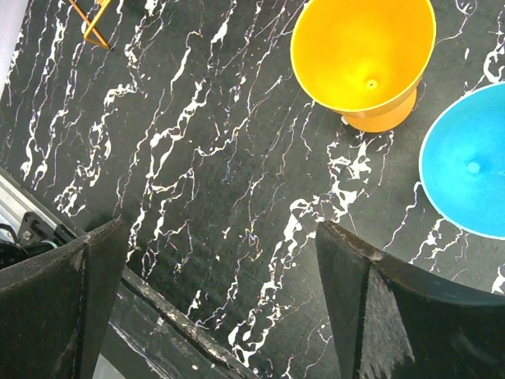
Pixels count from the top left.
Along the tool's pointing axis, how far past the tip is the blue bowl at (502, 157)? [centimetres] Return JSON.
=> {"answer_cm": 9.9}
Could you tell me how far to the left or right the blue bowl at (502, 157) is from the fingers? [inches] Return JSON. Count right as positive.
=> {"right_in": 8.1}
